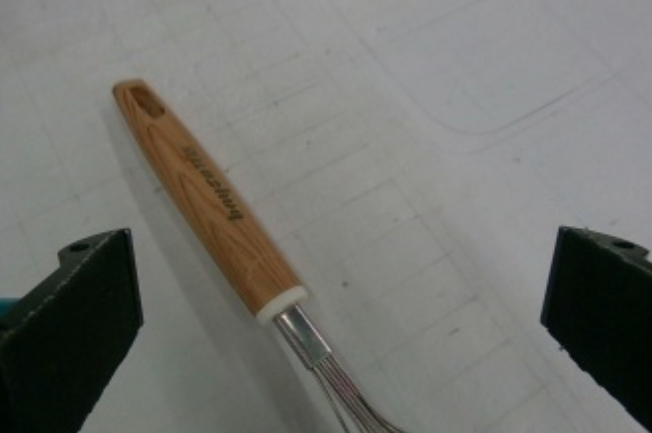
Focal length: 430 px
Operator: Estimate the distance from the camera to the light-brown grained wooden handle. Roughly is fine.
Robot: roughly 6 inches
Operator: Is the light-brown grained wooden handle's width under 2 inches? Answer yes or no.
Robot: yes
